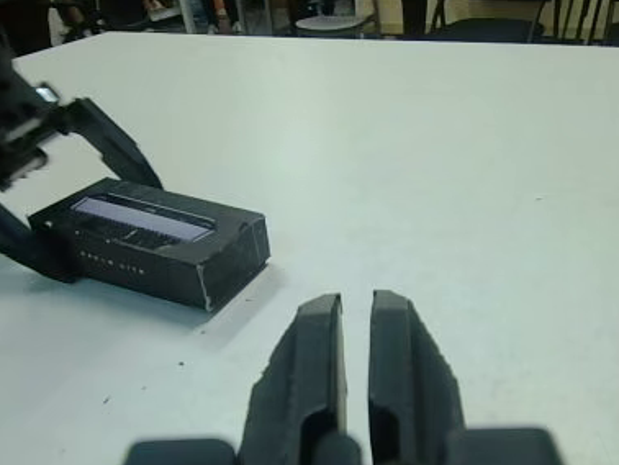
Please give distance of the spot at pixel (338, 85) from the spot at pixel (472, 31).
a: 1365 millimeters
b: 867 millimeters
c: 2150 millimeters
Answer:
c
nearer the camera? the spot at pixel (472, 31) or the spot at pixel (2, 464)
a: the spot at pixel (472, 31)
b: the spot at pixel (2, 464)
Answer:
b
Looking at this photo, is the spot at pixel (338, 85) or the spot at pixel (23, 419) farther from where the picture was taken?
a: the spot at pixel (23, 419)
b: the spot at pixel (338, 85)
Answer:
b
What's the camera depth reading for the spot at pixel (228, 105)?
a: 885 millimeters
b: 538 millimeters
Answer:
b
i need the depth for the spot at pixel (338, 48)
a: 713 millimeters
b: 1019 millimeters
Answer:
a
So how far away from us is the spot at pixel (351, 110) in this picture?
a: 487 millimeters
b: 272 millimeters
Answer:
a
Estimate the distance that separates the spot at pixel (338, 48) and the spot at pixel (351, 110).
a: 261 millimeters
b: 2779 millimeters
c: 575 millimeters
d: 1264 millimeters
Answer:
a
